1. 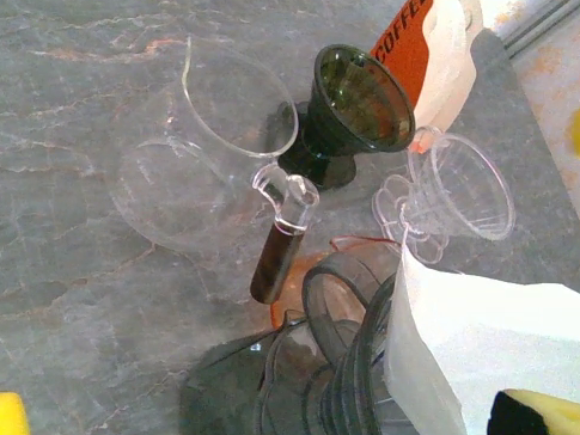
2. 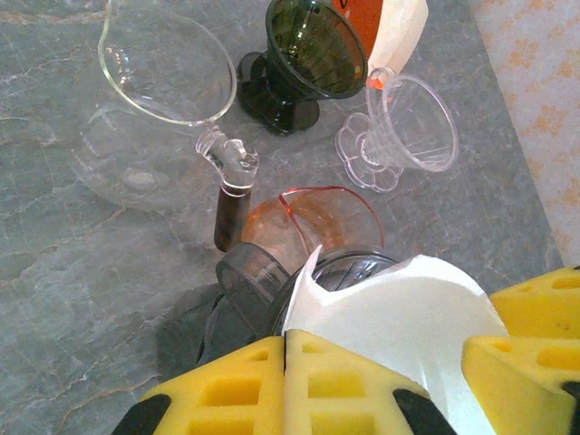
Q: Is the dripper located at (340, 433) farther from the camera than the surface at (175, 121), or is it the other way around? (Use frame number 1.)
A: surface at (175, 121)
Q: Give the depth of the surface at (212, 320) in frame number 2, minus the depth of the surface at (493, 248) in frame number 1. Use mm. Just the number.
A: -386
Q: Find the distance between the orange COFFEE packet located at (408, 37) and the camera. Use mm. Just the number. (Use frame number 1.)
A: 512
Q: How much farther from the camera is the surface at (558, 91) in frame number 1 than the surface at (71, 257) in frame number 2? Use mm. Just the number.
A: 600
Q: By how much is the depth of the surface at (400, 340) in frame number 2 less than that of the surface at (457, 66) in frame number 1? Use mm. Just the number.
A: 376
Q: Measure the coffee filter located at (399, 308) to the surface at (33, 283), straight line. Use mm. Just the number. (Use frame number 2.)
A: 230
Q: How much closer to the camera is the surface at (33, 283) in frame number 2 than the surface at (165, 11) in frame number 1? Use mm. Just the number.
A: 202
